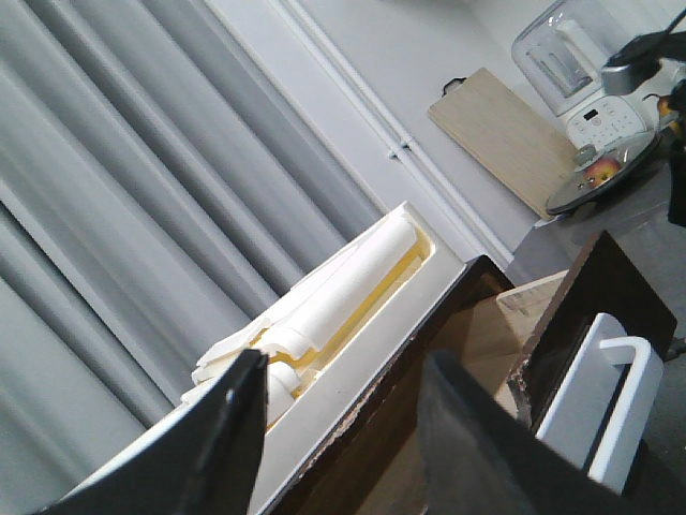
Between pixel (356, 109) and pixel (475, 76), the object deeper in the scene is pixel (475, 76).
Between pixel (621, 338) and pixel (509, 75), the object deeper in the scene is pixel (509, 75).
Between pixel (75, 29) and pixel (466, 231), the object deeper in the scene is pixel (466, 231).
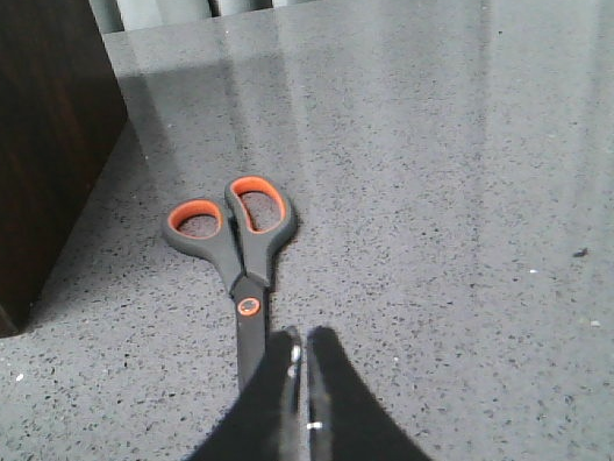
Between pixel (265, 342) and pixel (411, 451), the object deeper in the scene is pixel (265, 342).
Between pixel (559, 391) and pixel (477, 165), the object deeper in the scene is pixel (477, 165).
Between pixel (237, 205) and pixel (340, 38), the object deeper in the scene is pixel (340, 38).
